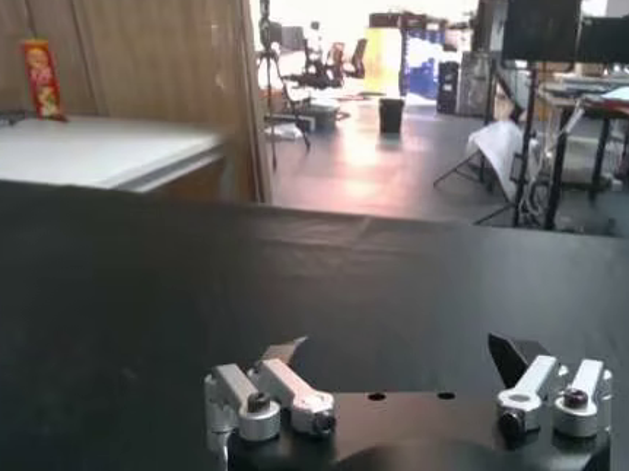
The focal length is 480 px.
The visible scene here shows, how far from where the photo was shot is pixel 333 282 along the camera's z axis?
0.50 metres

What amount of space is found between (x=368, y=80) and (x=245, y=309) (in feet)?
19.97

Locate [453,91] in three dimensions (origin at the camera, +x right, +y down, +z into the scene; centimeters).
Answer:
(178.6, -185.9, 599.3)

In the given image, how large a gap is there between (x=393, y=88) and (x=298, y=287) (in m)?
6.00

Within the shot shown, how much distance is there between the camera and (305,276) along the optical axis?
0.52m

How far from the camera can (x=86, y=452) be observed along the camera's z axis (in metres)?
0.32

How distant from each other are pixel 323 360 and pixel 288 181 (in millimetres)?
3268

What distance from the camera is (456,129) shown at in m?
5.22

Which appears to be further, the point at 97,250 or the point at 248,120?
the point at 248,120

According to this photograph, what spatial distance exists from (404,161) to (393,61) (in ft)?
8.10

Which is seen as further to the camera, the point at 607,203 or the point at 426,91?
the point at 426,91

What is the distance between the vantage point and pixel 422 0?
574.7 centimetres

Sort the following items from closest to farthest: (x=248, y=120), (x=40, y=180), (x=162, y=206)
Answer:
(x=162, y=206) → (x=40, y=180) → (x=248, y=120)

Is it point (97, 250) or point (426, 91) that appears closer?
point (97, 250)

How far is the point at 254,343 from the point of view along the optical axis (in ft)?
1.36

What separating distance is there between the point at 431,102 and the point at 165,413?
6.31 metres

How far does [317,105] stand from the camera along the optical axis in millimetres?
5520

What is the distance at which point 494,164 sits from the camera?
3042 millimetres

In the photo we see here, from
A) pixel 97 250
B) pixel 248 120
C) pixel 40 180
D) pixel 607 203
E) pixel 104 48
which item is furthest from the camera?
pixel 607 203

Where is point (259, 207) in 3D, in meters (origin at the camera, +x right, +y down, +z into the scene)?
(-0.078, -0.040, 0.712)

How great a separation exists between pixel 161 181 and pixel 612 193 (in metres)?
3.16

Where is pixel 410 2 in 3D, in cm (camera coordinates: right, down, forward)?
(118.4, -286.5, 575.9)

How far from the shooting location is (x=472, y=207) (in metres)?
2.98
